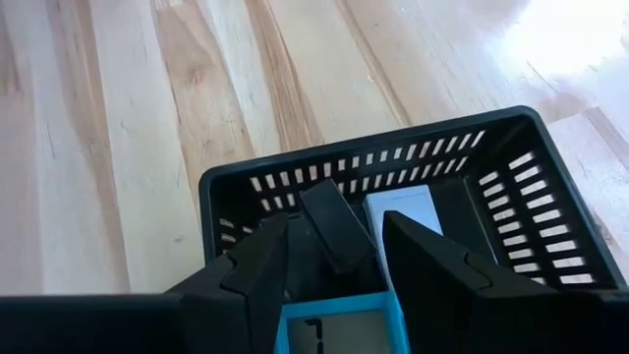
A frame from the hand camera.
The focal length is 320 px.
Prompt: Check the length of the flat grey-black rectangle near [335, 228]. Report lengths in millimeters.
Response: 34 millimeters

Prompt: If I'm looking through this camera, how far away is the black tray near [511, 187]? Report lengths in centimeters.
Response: 16 centimeters

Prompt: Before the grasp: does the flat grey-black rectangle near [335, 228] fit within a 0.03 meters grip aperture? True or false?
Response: true

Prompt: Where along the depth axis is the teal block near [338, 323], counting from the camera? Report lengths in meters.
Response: 0.15 meters

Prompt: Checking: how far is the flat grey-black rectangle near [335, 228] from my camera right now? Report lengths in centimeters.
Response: 12 centimeters

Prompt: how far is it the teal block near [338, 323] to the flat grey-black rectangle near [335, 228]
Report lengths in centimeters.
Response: 5 centimeters

